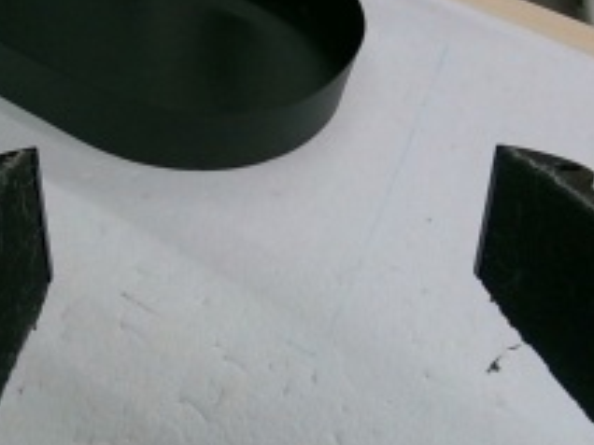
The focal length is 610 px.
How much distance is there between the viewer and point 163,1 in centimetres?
29.4

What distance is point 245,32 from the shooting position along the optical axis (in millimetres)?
293

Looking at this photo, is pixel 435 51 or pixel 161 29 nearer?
pixel 161 29

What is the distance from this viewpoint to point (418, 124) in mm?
280

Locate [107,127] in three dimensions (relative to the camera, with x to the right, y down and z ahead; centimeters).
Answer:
(-7.0, -3.5, 21.7)

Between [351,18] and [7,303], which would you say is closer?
[7,303]

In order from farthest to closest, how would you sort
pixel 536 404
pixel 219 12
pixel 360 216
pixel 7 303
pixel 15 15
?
1. pixel 219 12
2. pixel 15 15
3. pixel 360 216
4. pixel 536 404
5. pixel 7 303

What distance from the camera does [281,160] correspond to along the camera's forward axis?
24.6 cm

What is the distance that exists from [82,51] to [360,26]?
0.121 metres

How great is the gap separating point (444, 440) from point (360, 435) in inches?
1.01

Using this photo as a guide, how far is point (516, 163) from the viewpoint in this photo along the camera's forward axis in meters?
0.105

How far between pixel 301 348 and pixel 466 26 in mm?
230

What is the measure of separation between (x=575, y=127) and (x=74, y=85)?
0.231 m

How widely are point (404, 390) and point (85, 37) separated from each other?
198 millimetres

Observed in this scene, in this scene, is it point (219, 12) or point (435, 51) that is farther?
point (435, 51)

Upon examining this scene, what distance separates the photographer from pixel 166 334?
186mm

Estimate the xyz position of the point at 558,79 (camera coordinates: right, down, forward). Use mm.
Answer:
(132, -73, 331)

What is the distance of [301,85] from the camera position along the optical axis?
27.7cm

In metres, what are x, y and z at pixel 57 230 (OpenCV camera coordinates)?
(-0.081, 0.003, 0.199)

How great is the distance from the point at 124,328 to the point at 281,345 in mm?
49

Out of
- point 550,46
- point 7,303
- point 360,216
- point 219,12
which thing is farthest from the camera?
point 550,46

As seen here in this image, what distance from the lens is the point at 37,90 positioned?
21.6 centimetres

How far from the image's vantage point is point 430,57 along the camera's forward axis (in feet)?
1.043
